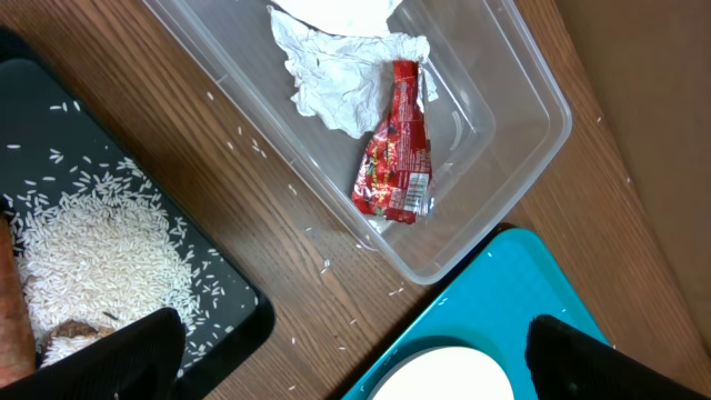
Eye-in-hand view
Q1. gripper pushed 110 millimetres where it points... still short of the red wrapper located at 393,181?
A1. Yep.

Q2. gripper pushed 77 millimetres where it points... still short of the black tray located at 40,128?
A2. Yep.

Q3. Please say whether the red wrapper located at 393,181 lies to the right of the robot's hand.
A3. Yep.

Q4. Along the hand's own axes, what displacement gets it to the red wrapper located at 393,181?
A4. 33 millimetres to the right / 51 millimetres down / 219 millimetres forward.

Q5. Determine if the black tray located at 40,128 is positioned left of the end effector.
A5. Yep.

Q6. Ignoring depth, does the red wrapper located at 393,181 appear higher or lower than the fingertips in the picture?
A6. Higher.

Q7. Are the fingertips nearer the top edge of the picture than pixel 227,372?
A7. Yep.

